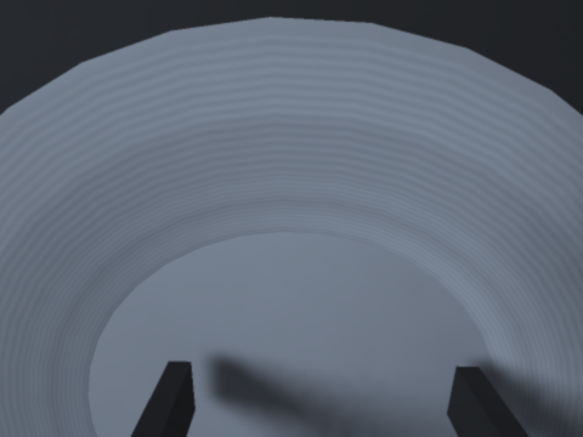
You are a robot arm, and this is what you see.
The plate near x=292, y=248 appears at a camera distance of 10 centimetres.
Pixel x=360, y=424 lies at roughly 12 centimetres from the camera.
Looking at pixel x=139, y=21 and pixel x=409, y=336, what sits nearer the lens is pixel x=139, y=21.
